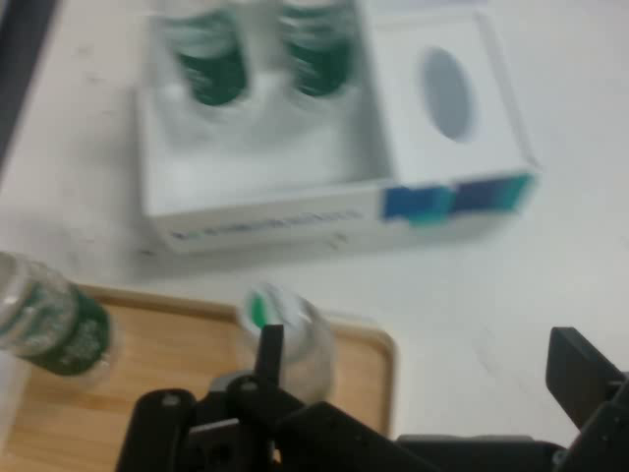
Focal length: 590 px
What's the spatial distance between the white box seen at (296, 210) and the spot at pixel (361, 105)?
around 14.4 centimetres
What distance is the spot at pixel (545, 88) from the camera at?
around 54.9 centimetres
